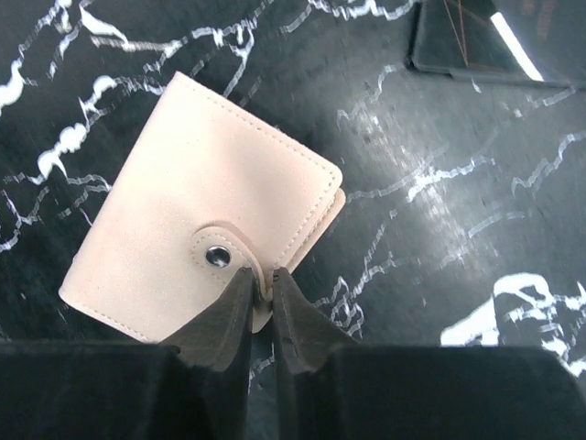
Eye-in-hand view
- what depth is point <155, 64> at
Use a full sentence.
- The distance between the lens and point <155, 64> is 6.1 inches.
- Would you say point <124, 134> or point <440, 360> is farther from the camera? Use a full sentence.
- For point <124, 134> versus point <440, 360>, the deeper object is point <124, 134>.
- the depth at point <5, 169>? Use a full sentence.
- From the lens, point <5, 169> is about 6.5 inches away.
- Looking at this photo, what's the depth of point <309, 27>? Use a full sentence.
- The estimated depth of point <309, 27> from the camera is 5.9 inches.
